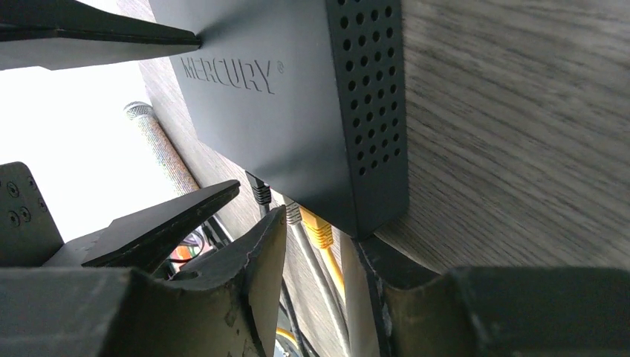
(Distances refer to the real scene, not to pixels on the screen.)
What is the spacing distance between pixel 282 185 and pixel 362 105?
57 mm

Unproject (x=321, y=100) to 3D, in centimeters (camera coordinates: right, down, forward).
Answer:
(0.1, -2.1, 8.6)

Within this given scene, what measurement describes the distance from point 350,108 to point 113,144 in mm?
598

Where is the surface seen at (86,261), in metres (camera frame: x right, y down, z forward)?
(-0.079, 0.028, 0.109)

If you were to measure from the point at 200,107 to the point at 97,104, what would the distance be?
0.435m

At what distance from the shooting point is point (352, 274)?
3.74 inches

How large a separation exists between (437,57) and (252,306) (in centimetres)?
7.8

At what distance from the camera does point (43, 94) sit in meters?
0.449

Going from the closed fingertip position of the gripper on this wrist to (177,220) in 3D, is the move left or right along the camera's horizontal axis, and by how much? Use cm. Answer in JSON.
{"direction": "left", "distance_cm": 5.4}

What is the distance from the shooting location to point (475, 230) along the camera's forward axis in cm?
9.5

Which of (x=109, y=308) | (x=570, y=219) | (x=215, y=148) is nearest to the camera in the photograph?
(x=109, y=308)

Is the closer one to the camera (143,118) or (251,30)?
(251,30)

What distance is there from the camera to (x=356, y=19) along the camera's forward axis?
7.5 centimetres

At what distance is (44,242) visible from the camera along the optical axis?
0.128 m

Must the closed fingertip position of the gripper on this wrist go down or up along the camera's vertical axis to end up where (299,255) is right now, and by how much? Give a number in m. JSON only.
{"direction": "down", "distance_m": 0.037}

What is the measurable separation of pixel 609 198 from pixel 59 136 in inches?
24.87

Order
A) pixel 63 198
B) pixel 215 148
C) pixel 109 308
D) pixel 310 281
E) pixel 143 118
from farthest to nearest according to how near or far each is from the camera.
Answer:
pixel 63 198 → pixel 143 118 → pixel 310 281 → pixel 215 148 → pixel 109 308

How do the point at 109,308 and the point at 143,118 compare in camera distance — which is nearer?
the point at 109,308

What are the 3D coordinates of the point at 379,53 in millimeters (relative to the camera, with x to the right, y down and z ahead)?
(16, -33, 83)

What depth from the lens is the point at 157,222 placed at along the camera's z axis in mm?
130

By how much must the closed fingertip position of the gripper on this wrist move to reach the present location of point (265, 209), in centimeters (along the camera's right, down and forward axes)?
(-2.8, 0.1, 4.3)

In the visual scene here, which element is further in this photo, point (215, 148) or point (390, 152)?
point (215, 148)

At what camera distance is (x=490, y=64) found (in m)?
0.072

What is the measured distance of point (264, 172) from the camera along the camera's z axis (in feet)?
0.462

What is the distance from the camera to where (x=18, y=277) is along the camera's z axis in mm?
34

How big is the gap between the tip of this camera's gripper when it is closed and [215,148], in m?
0.076

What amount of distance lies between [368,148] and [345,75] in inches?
0.86
